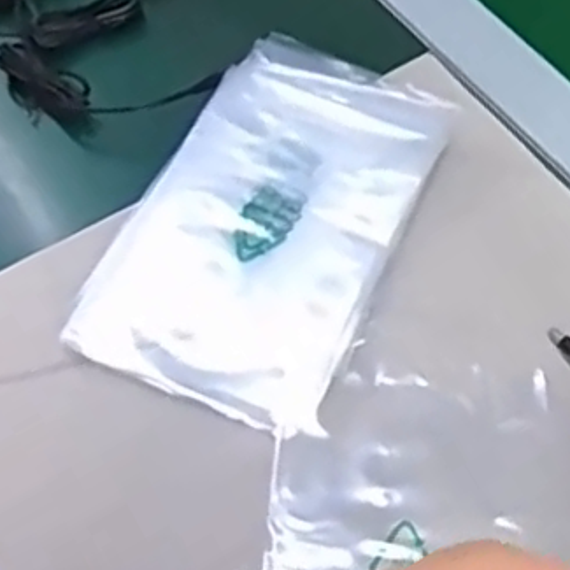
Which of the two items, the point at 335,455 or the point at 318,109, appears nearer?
the point at 335,455

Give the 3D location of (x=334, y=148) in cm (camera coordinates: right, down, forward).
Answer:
(2.9, -8.0, 61.3)

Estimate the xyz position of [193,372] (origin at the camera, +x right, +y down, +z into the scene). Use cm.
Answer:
(-4.5, 4.3, 53.6)

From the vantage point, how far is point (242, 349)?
0.540 meters

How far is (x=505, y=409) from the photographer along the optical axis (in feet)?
1.697

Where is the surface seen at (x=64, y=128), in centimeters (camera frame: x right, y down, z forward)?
(-13.3, -9.4, 64.1)

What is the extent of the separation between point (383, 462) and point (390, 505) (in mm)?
22

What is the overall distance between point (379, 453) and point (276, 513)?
5.7cm

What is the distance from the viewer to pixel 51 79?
636mm

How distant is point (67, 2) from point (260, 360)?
29.4 centimetres

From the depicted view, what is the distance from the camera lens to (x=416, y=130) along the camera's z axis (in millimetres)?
613

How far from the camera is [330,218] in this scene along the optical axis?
0.586 m

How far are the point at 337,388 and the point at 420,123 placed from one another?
17.8cm

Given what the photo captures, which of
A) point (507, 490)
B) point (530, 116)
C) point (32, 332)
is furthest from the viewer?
point (530, 116)

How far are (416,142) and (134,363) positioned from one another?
205mm

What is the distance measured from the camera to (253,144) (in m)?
0.614

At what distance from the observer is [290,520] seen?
0.501 meters

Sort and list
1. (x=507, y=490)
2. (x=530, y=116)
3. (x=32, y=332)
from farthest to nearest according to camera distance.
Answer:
(x=530, y=116)
(x=32, y=332)
(x=507, y=490)

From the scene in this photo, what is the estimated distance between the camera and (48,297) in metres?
0.568

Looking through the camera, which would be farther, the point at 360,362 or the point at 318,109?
the point at 318,109

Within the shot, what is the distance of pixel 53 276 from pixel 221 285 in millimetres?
92

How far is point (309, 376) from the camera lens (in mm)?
532
